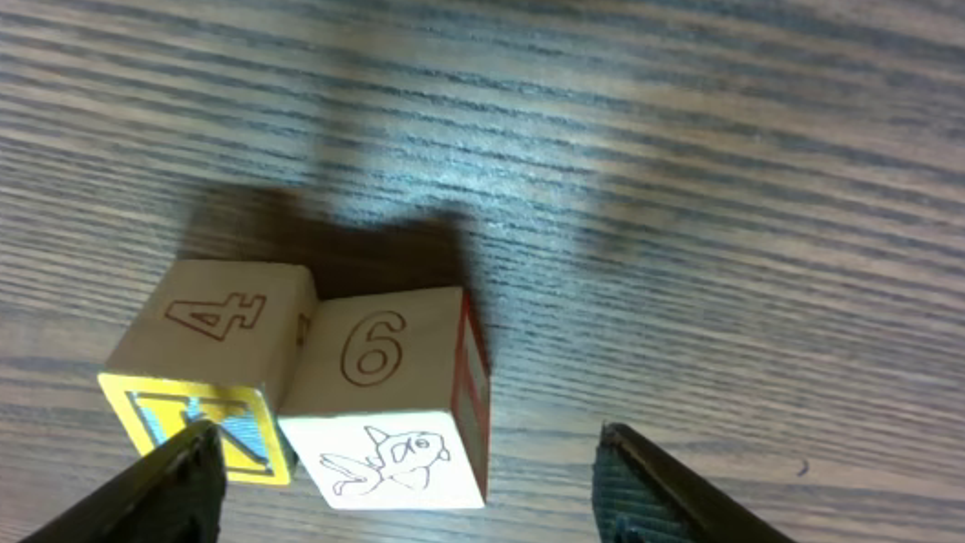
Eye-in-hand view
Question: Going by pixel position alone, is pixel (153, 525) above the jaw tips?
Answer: No.

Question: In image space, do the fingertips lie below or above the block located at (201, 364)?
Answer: Below.

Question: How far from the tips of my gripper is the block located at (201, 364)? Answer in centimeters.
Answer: 3.6 centimeters.

